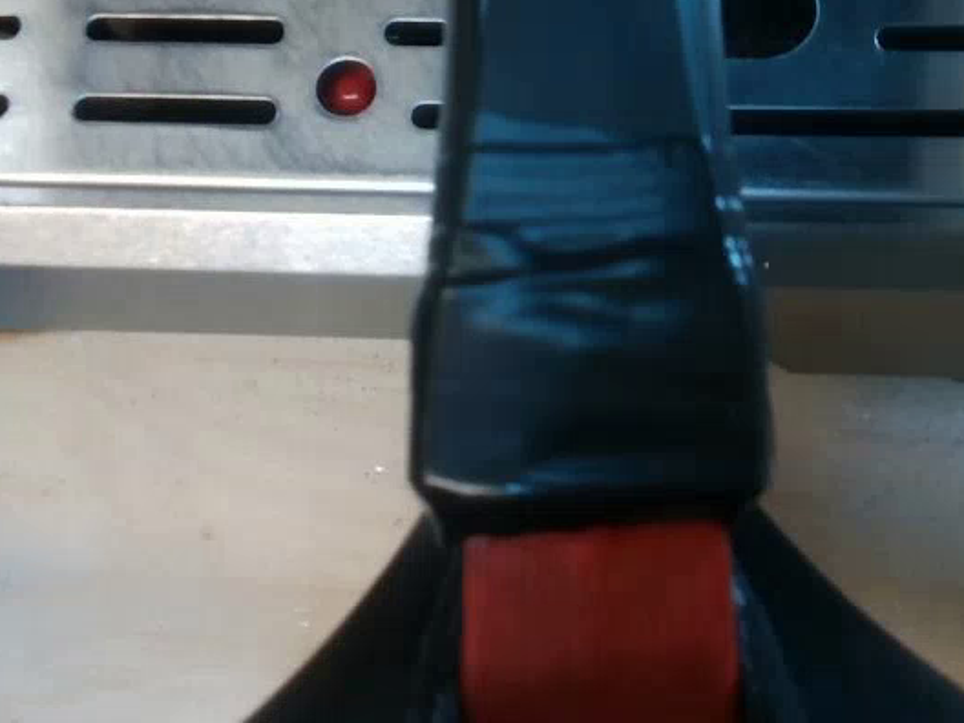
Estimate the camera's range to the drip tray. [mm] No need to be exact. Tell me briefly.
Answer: Estimated at 199mm.
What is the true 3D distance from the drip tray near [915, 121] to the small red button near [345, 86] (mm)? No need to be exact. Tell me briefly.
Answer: 103mm or so.
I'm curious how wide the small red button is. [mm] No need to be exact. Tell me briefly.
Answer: It measures about 10mm.
